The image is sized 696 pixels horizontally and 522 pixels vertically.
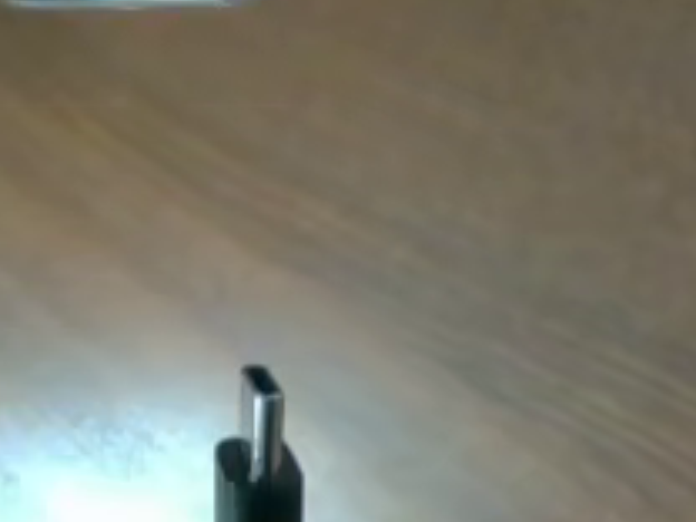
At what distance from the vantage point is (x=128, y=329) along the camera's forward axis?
53.5cm

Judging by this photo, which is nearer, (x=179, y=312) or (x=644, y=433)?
(x=644, y=433)

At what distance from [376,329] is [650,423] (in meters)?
0.12

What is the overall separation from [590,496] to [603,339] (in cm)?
5.4

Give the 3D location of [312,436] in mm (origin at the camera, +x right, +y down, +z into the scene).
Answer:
(-15, 73, 453)

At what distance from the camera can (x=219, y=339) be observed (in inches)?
19.56

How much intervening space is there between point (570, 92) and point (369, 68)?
0.10 metres

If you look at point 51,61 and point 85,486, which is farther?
point 51,61

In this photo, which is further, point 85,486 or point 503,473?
point 85,486

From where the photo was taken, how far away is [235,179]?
1.677 ft

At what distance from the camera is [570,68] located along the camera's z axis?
1.366ft

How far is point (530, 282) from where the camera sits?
0.41m

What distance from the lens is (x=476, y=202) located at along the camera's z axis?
430 mm

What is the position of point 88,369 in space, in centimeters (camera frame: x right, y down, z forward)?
(-13.2, 5.5, 54.6)

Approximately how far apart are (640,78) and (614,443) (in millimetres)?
131

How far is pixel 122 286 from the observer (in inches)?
21.45

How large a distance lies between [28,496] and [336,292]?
0.705 feet

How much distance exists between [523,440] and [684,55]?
148mm

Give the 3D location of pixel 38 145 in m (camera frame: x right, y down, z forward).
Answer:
(-0.178, -0.066, 0.613)

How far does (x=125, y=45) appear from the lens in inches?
23.04

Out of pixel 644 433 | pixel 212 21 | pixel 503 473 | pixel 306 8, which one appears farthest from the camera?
pixel 212 21

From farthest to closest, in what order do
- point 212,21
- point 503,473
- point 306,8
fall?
point 212,21 → point 306,8 → point 503,473

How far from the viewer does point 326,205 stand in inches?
18.67
